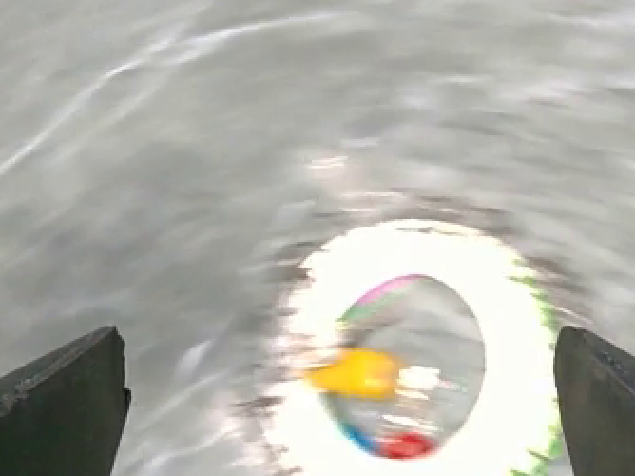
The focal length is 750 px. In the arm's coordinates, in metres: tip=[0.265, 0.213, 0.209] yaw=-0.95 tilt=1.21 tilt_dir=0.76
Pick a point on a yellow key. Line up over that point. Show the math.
Yellow key: at (364, 372)
Where the gripper would land: (509, 426)
Error right in the image ≈ -0.067 m
Error up in the image ≈ 0.025 m
Image right, in the arm's axes = (cos(yaw), sin(yaw)) = (cos(-0.95), sin(-0.95)) = (0.582, -0.813)
Image up, in the arm's axes = (-sin(yaw), cos(yaw)) = (0.813, 0.582)
Move = error right · image right + error up · image up = -0.067 · (0.582, -0.813) + 0.025 · (0.813, 0.582) = (-0.019, 0.069) m
Target = tip + move = (0.265, 0.213) + (-0.019, 0.069) = (0.246, 0.282) m
Length of the move = √((-0.019)² + 0.069²) = 0.072 m
Lined up before the move (within 0.02 m)? 0.072 ≥ 0.02, so no
